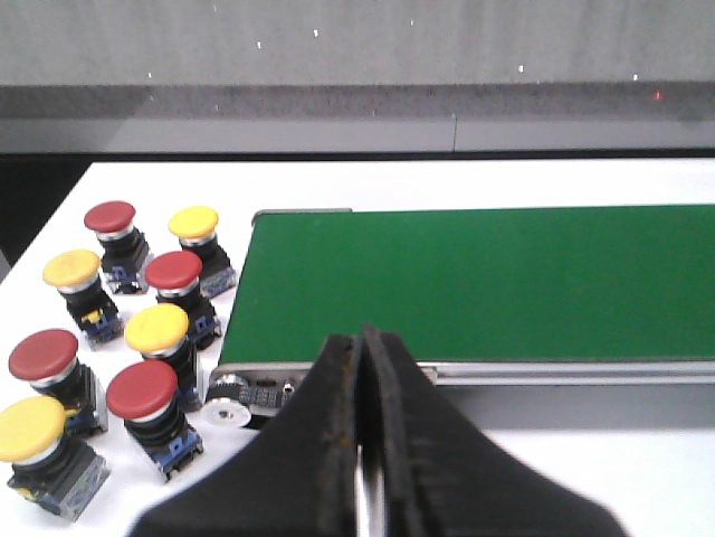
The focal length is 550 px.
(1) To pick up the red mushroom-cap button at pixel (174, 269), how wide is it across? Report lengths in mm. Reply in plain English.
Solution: Just about 38 mm.
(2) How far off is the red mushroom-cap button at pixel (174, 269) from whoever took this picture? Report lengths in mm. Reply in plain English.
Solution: 385 mm or so.
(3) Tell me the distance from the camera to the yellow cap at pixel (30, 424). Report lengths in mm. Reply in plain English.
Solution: Maybe 291 mm.
